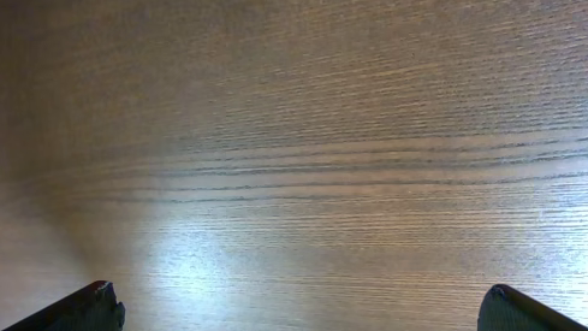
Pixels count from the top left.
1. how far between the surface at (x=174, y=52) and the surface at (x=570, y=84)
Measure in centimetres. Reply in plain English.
Measured point to point, the surface at (x=174, y=52) and the surface at (x=570, y=84) are 22.2cm apart.
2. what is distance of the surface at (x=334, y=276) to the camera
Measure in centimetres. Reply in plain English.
The surface at (x=334, y=276) has a depth from the camera of 27.4cm.
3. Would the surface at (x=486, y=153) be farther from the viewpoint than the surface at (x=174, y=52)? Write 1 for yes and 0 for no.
0
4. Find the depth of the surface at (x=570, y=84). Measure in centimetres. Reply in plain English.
The distance between the lens and the surface at (x=570, y=84) is 18.4cm.
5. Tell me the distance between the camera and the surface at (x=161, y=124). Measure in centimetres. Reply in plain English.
The camera sees the surface at (x=161, y=124) at a depth of 27.4cm.
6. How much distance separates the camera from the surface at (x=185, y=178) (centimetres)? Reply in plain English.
Seen from the camera, the surface at (x=185, y=178) lies at a depth of 28.5cm.
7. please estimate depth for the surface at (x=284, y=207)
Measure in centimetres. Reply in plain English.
Seen from the camera, the surface at (x=284, y=207) lies at a depth of 26.6cm.
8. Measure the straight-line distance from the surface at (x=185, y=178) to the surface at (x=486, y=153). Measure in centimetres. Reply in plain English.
From the surface at (x=185, y=178) to the surface at (x=486, y=153) it is 19.9cm.
